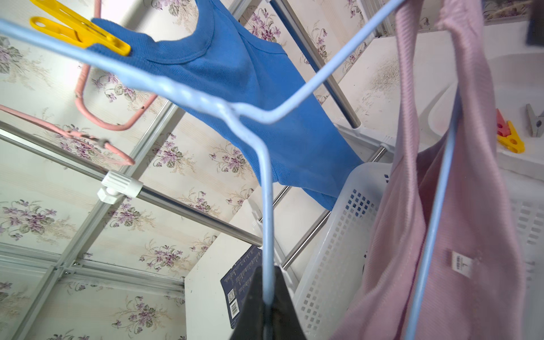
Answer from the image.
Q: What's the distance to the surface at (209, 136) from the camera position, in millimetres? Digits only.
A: 628
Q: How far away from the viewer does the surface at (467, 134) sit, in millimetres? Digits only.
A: 92
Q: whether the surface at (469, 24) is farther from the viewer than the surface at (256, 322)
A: yep
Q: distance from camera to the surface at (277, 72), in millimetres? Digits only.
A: 375
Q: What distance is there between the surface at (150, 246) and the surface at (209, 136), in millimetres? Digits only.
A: 438
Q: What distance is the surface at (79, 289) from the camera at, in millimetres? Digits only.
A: 575
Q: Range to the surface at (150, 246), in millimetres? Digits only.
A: 692
